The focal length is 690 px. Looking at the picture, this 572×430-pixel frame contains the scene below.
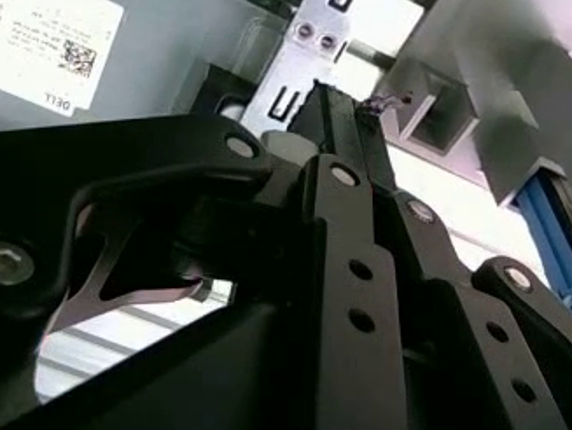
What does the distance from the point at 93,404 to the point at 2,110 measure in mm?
177

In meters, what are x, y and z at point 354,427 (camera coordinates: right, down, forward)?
(0.007, 0.020, 0.068)

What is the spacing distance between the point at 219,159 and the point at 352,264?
0.094 ft

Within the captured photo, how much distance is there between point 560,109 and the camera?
32.3 centimetres

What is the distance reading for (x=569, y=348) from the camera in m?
0.107

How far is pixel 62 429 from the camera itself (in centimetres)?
6.2

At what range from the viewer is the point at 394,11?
0.355 meters

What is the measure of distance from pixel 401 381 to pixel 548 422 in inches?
0.73

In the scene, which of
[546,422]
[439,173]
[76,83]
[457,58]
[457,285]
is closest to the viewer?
[546,422]

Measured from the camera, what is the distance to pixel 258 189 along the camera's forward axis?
0.116m

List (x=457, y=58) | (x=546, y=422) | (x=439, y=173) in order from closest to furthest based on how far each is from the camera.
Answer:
(x=546, y=422), (x=457, y=58), (x=439, y=173)

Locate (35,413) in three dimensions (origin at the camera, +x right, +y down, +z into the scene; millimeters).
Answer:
(-23, 18, 64)

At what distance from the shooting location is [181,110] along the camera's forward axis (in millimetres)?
216

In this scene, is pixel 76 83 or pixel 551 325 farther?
pixel 76 83

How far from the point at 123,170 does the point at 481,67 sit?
30.7 cm

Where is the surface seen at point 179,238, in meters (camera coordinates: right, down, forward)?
(-0.017, 0.004, 0.112)

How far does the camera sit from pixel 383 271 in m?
0.097

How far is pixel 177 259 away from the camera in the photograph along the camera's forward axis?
11.4 cm

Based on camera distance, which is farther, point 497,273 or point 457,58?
point 457,58

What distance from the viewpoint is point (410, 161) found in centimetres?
40.9

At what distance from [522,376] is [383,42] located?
0.987 feet

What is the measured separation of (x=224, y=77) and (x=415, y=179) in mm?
234

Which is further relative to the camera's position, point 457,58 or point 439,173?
point 439,173
